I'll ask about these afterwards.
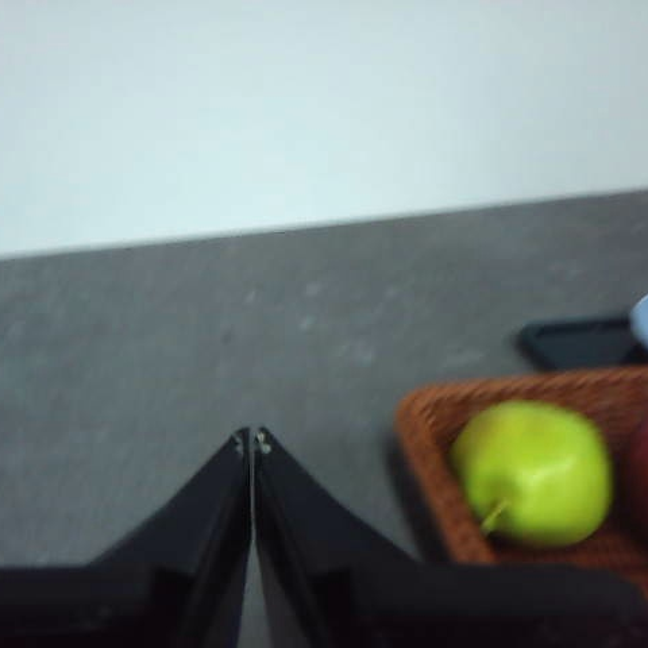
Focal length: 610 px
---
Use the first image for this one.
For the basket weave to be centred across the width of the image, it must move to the left.
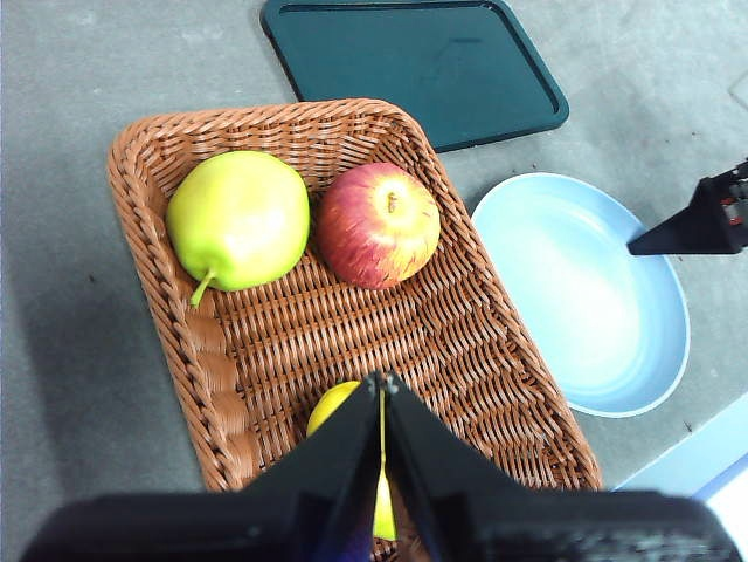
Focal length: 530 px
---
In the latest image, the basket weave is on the left.
